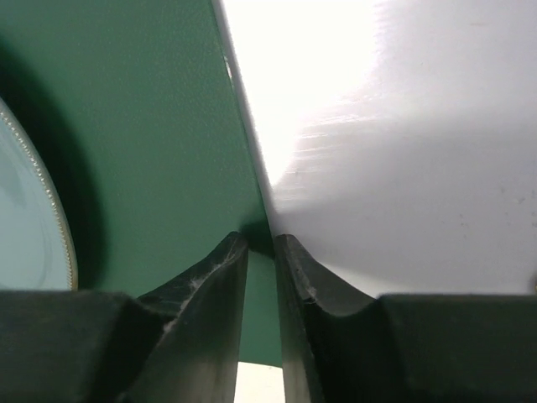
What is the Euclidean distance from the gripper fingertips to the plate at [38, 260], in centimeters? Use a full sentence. The gap between the jaw tips and the plate at [38, 260] is about 15.8 cm.
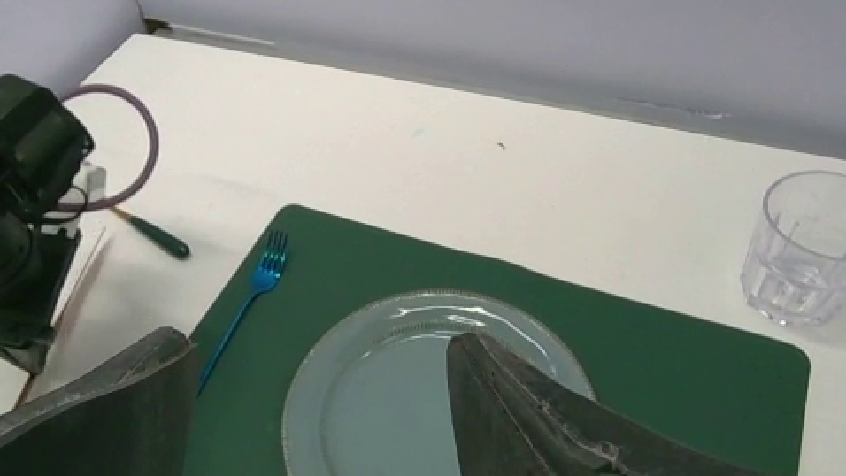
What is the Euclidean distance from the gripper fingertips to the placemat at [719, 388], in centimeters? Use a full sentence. The gap between the jaw tips and the placemat at [719, 388] is about 44.7 cm.
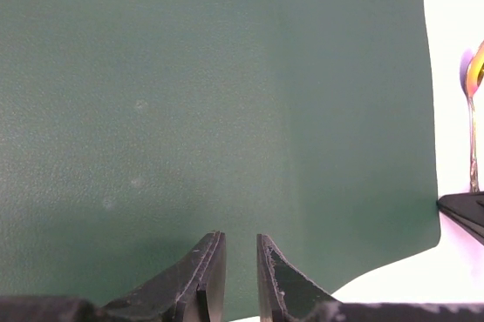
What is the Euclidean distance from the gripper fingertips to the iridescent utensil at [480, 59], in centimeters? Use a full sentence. The gap between the jaw tips and the iridescent utensil at [480, 59] is about 39.6 cm.
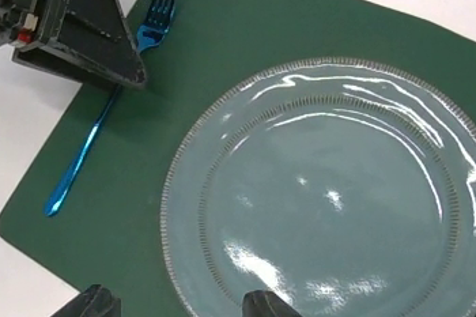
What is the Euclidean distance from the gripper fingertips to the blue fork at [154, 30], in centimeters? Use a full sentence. The gap between the jaw tips and the blue fork at [154, 30] is about 34.4 cm.
